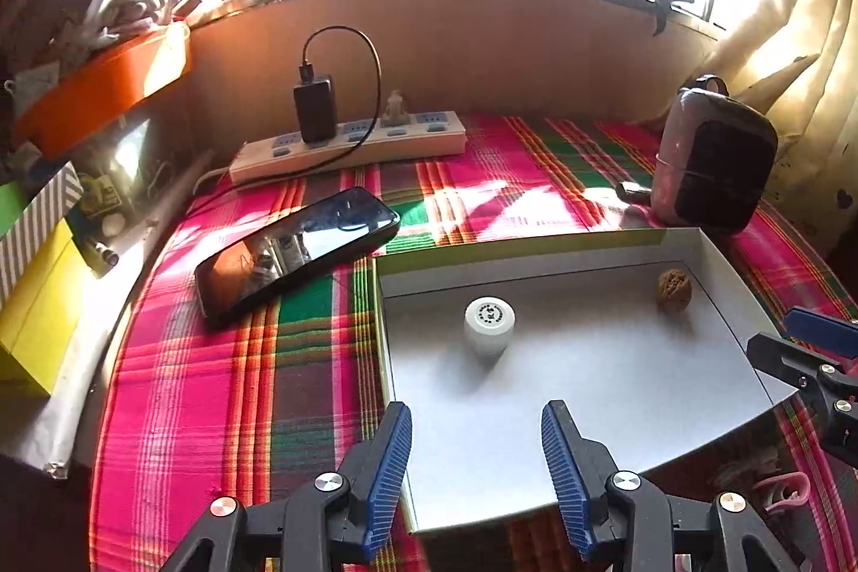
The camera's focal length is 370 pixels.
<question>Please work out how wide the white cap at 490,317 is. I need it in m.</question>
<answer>0.026 metres.</answer>
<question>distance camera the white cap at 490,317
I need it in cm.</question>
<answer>19.6 centimetres.</answer>
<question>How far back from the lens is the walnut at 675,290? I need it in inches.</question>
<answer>8.5 inches.</answer>
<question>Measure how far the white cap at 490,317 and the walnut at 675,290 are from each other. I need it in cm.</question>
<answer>12.7 centimetres.</answer>
